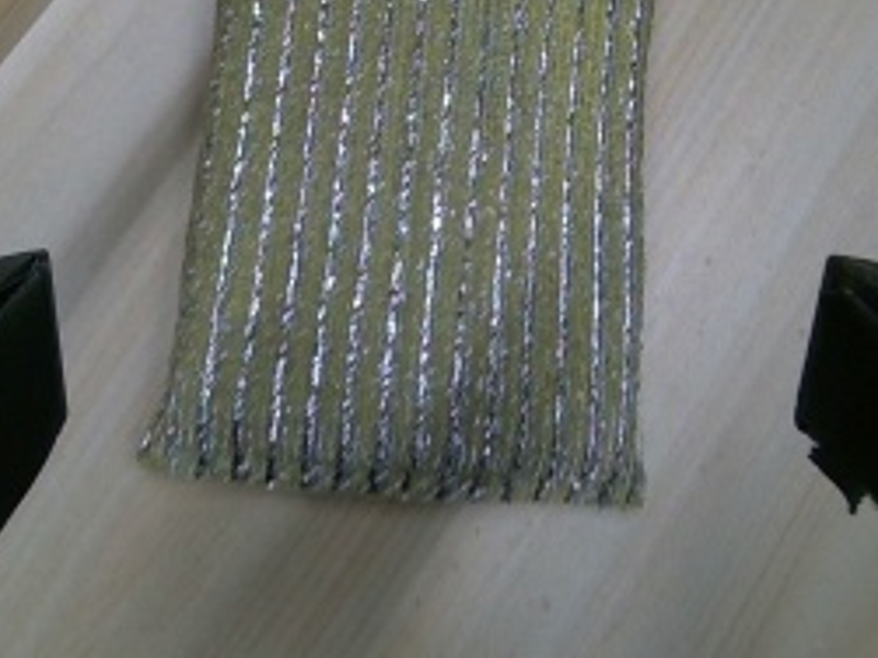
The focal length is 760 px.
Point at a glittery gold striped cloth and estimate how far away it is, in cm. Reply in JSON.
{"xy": [414, 285], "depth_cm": 15.1}
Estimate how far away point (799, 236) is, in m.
0.159
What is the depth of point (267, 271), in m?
0.150
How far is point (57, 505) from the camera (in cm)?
14.4
